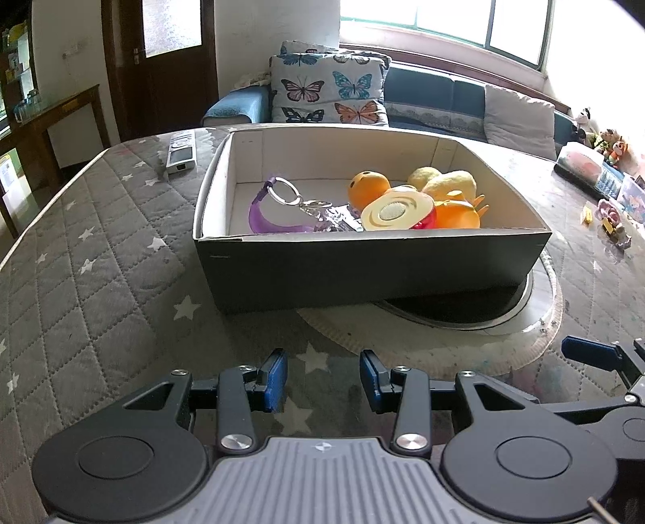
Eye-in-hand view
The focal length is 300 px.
Is the quilted table at [101, 282] set back farther from the camera than the point at [360, 54]? Write 1 for yes and 0 for no.
0
Estimate the camera's range to the point at [396, 84]. In cm, please.
146 cm.
How far from the camera would you say the point at [329, 366] is (cm)?
19 cm.
Tell me the distance from the camera to the point at [105, 486]. In cm, please.
4 cm.
depth of the point at [90, 295]
In cm, please.
22 cm.
How far off is the quilted table at [101, 282] from the point at [360, 54] (cm)?
168 cm.
How far does the point at [90, 295] sit from the point at [120, 68] (cm)?
228 cm.
